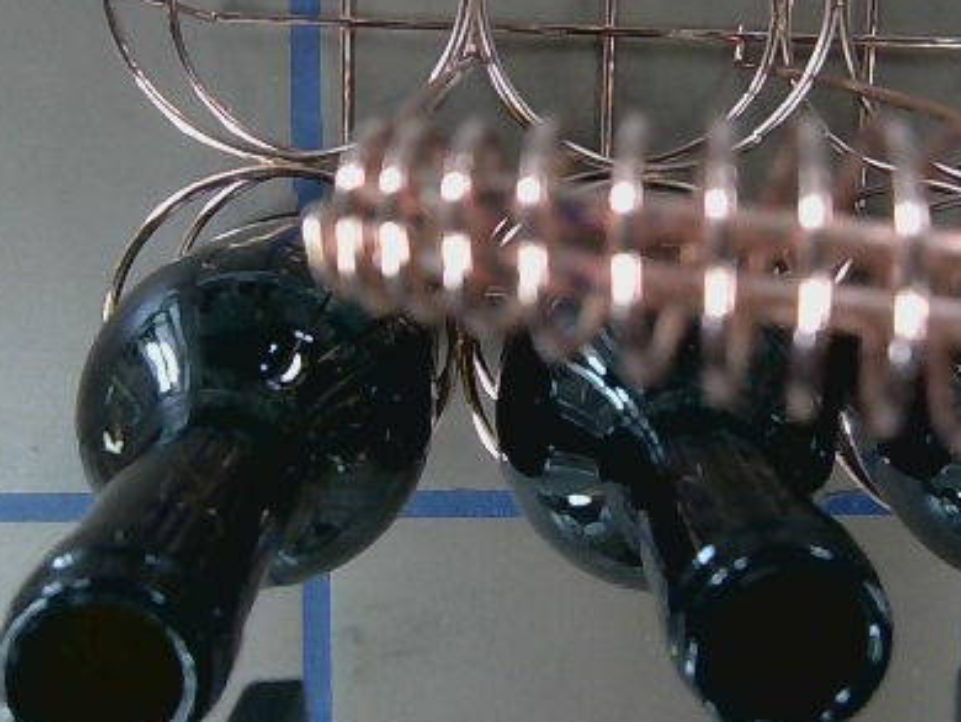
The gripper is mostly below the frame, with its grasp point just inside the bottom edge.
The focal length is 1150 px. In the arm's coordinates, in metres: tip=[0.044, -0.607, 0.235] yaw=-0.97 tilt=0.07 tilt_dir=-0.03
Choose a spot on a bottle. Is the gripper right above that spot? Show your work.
Bottle: pixel (291, 447)
Where the gripper would land: (585, 551)
Gap right in the picture ≈ -0.053 m
Gap up in the picture ≈ 0.028 m
Picture right, in the arm's axes = (cos(yaw), sin(yaw)) = (cos(-0.97), sin(-0.97)) = (0.565, -0.825)
Picture up, in the arm's axes = (-sin(yaw), cos(yaw)) = (0.825, 0.565)
Move = gap right × picture right + gap up × picture up = -0.053 × (0.565, -0.825) + 0.028 × (0.825, 0.565) = (-0.007, 0.060) m
Target = tip + move = (0.044, -0.607) + (-0.007, 0.060) = (0.037, -0.547) m
Length of the move = √((-0.007)² + 0.060²) = 0.060 m
Lined up (within 0.02 m)? 0.060 ≥ 0.02, so no
